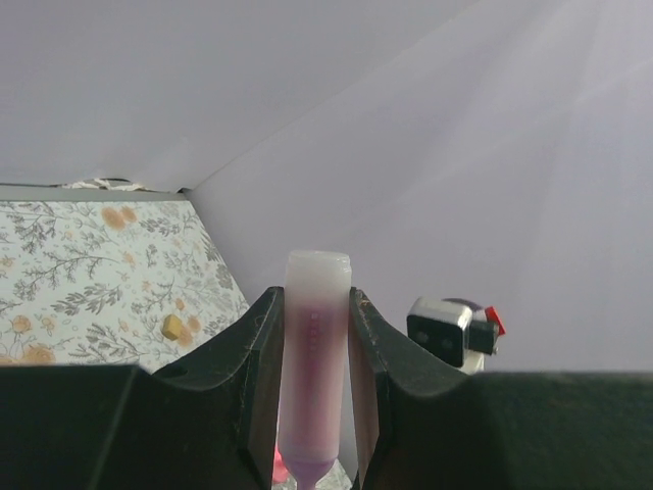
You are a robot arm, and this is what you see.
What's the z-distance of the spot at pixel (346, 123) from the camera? 79.9 centimeters
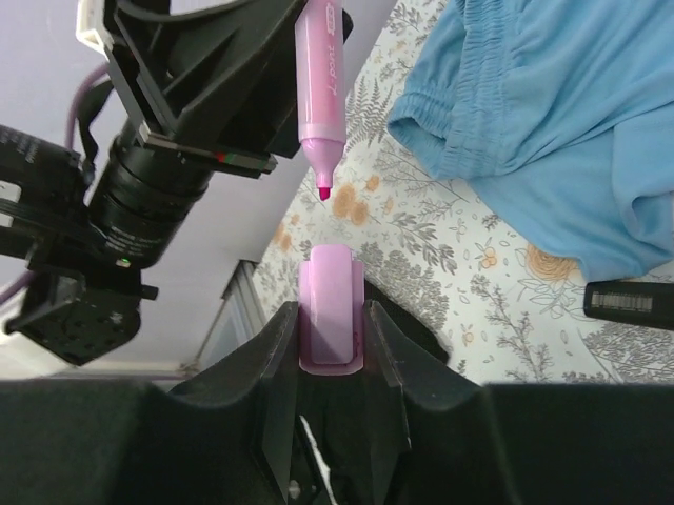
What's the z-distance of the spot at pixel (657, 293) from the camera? 23.2 centimeters
